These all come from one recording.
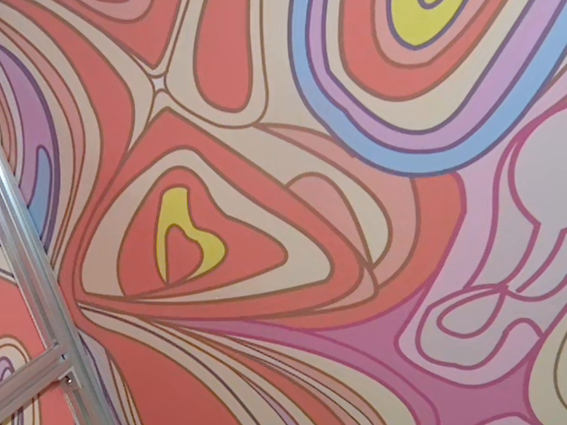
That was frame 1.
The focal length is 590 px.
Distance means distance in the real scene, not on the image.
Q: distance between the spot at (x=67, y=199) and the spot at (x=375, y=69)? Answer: Between the spot at (x=67, y=199) and the spot at (x=375, y=69), the distance is 0.379 meters.
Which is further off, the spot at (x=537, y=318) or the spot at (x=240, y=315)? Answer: In terms of distance to the camera, between the spot at (x=537, y=318) and the spot at (x=240, y=315) the larger belongs to the spot at (x=240, y=315).
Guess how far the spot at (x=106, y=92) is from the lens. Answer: The spot at (x=106, y=92) lies at roughly 0.624 meters from the camera.
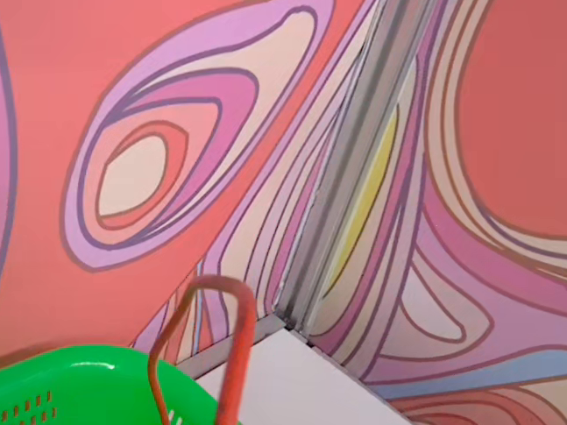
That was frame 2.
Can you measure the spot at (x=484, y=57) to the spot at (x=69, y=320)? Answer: The real-world distance between the spot at (x=484, y=57) and the spot at (x=69, y=320) is approximately 0.394 meters.
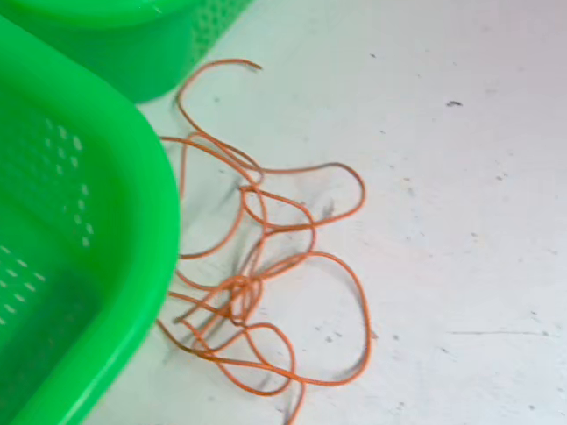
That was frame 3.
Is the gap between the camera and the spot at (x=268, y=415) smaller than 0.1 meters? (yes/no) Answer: no
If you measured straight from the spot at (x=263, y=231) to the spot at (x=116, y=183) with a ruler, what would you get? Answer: As the crow flies, the spot at (x=263, y=231) to the spot at (x=116, y=183) is 0.112 meters.
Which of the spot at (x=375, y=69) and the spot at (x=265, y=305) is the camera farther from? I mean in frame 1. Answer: Out of the spot at (x=375, y=69) and the spot at (x=265, y=305), the one further from the camera is the spot at (x=265, y=305).
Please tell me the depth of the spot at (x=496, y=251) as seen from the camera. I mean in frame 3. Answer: The camera sees the spot at (x=496, y=251) at a depth of 0.297 meters.
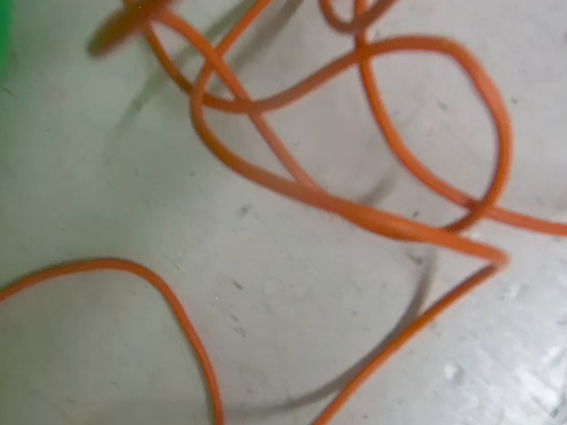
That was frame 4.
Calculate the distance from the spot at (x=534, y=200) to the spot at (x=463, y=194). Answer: The spot at (x=534, y=200) and the spot at (x=463, y=194) sit about 0.011 meters from each other.
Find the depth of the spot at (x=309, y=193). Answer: The camera's distance to the spot at (x=309, y=193) comes out to 0.106 meters.
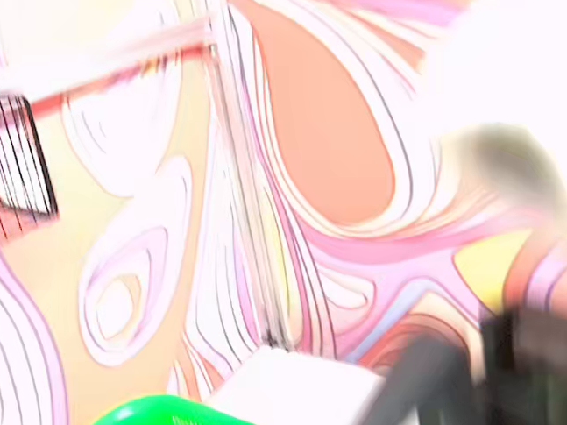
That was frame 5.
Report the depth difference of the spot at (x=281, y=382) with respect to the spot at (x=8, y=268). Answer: The spot at (x=281, y=382) is more remote from the camera than the spot at (x=8, y=268) by 0.226 meters.
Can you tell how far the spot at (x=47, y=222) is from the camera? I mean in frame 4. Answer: From the look of it, the spot at (x=47, y=222) is 0.107 meters from the camera.
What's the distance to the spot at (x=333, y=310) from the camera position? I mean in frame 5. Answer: Relative to the camera, the spot at (x=333, y=310) sits at a depth of 0.891 meters.
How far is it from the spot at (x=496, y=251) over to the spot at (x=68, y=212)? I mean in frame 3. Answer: From the spot at (x=496, y=251) to the spot at (x=68, y=212) it is 0.199 meters.
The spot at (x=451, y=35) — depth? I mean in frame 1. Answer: From where the picture was taken, the spot at (x=451, y=35) is about 0.521 meters away.
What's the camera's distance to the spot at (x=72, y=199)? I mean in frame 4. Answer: Measured from the camera, the spot at (x=72, y=199) is 0.107 meters away.
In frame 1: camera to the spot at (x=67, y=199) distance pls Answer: The spot at (x=67, y=199) sits 0.682 meters from the camera.
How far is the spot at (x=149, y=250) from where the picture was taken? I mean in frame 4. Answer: The photo places the spot at (x=149, y=250) at a depth of 0.107 meters.
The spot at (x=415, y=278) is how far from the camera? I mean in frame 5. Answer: The z-distance from the camera to the spot at (x=415, y=278) is 0.796 meters.
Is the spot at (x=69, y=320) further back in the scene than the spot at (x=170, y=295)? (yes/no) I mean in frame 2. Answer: no
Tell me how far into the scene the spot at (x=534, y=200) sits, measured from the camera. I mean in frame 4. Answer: The distance from the camera to the spot at (x=534, y=200) is 0.106 meters.
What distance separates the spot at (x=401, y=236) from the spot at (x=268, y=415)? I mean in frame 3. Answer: The vector from the spot at (x=401, y=236) to the spot at (x=268, y=415) has a length of 0.105 meters.
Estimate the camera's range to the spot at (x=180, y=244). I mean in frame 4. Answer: Along the camera's viewing axis, the spot at (x=180, y=244) is 0.107 meters out.
